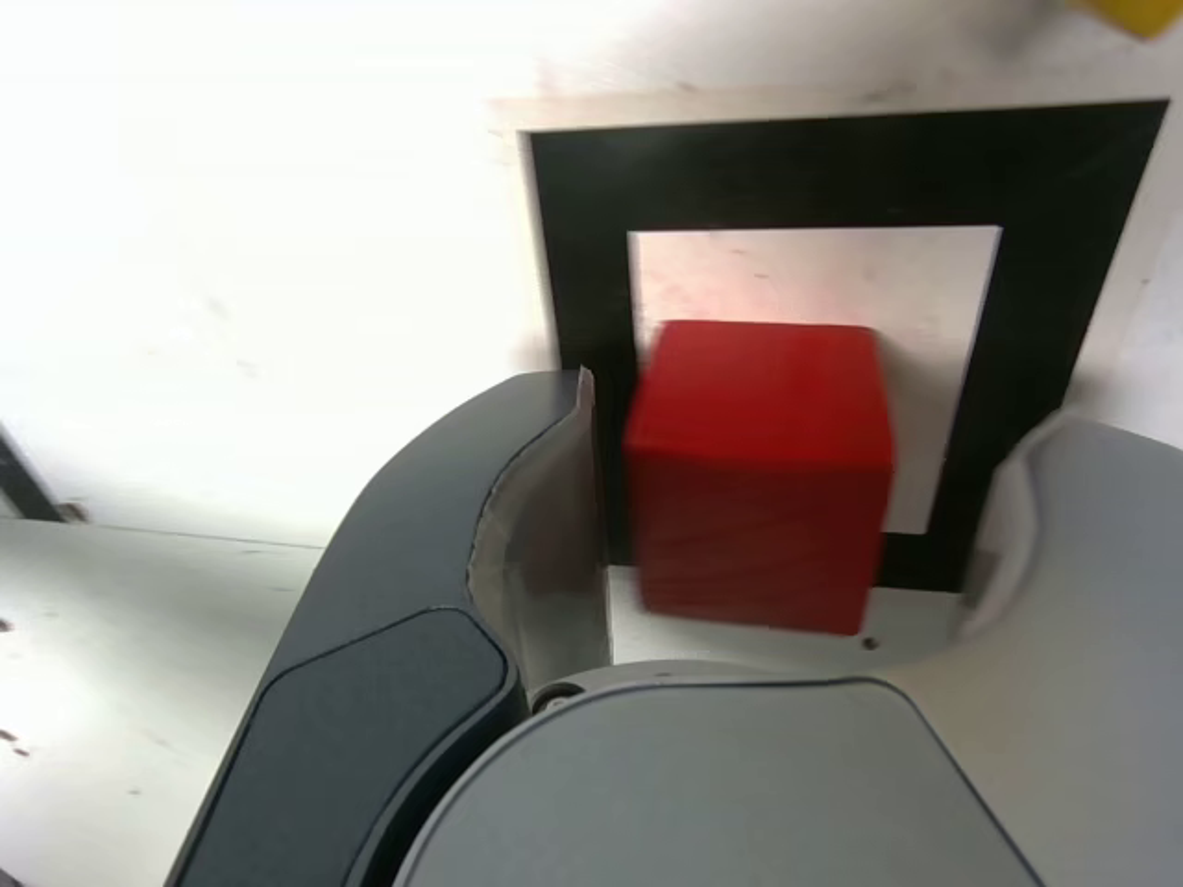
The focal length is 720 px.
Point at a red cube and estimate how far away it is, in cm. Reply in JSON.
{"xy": [758, 470], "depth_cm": 10.9}
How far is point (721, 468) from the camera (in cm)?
11.0
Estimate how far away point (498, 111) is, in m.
0.124
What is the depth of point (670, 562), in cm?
12.1
